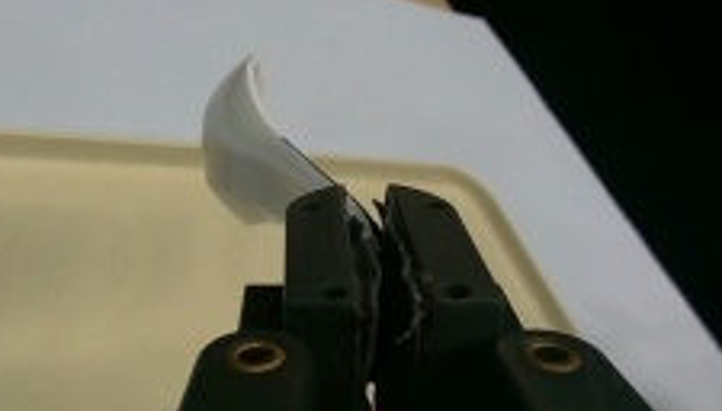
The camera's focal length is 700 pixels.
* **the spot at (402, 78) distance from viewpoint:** 0.547 m
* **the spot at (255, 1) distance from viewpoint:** 0.493 m
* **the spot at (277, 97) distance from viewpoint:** 0.434 m
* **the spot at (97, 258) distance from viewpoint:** 0.281 m
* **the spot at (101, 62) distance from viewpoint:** 0.360 m
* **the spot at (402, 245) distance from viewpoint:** 0.097 m
